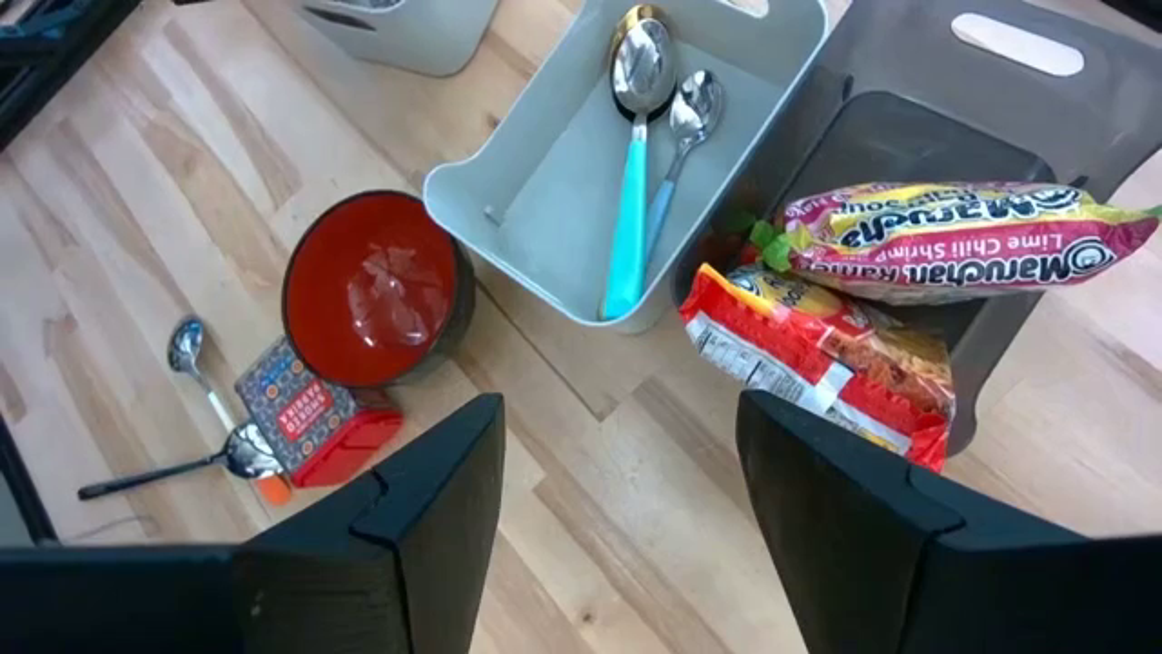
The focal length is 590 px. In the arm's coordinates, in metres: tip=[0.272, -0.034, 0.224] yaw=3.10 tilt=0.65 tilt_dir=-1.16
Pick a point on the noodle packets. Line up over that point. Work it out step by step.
Noodle packets: pixel (945, 229)
Spot straight below the gripper: (731, 444)
Offset right in the image ≈ 0.094 m
Offset up in the image ≈ 0.081 m
Image right, in the arm's axes = (cos(yaw), sin(yaw)) = (cos(3.10), sin(3.10)) = (-0.999, 0.042)
Image up, in the arm's axes = (-sin(yaw), cos(yaw)) = (-0.042, -0.999)
Move = offset right × image right + offset up × image up = 0.094 × (-0.999, 0.042) + 0.081 × (-0.042, -0.999) = (-0.097, -0.077) m
Goal = tip + move = (0.272, -0.034) + (-0.097, -0.077) = (0.175, -0.111) m
Distance to move = √((-0.097)² + (-0.077)²) = 0.124 m
Lined up before the move (within 0.02 m)? 0.124 ≥ 0.02, so no
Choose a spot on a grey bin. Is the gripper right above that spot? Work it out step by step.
Grey bin: pixel (1035, 100)
Spot straight below the gripper: (731, 444)
Offset right in the image ≈ 0.162 m
Offset up in the image ≈ 0.171 m
Image right, in the arm's axes = (cos(yaw), sin(yaw)) = (cos(3.10), sin(3.10)) = (-0.999, 0.042)
Image up, in the arm's axes = (-sin(yaw), cos(yaw)) = (-0.042, -0.999)
Move = offset right × image right + offset up × image up = 0.162 × (-0.999, 0.042) + 0.171 × (-0.042, -0.999) = (-0.169, -0.164) m
Goal = tip + move = (0.272, -0.034) + (-0.169, -0.164) = (0.103, -0.198) m
Distance to move = √((-0.169)² + (-0.164)²) = 0.235 m
Lined up (within 0.02 m)? 0.235 ≥ 0.02, so no
